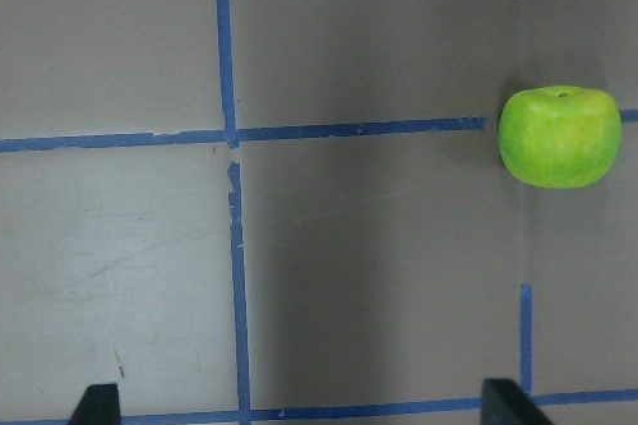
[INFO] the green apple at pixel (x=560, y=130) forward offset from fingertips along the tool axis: 26 cm
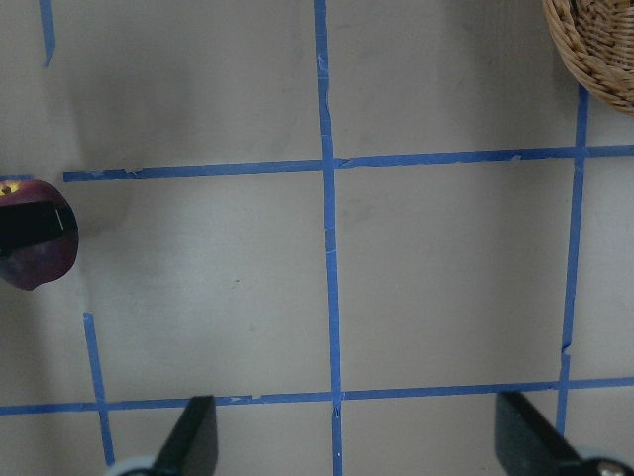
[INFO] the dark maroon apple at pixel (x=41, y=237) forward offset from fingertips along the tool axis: 15 cm
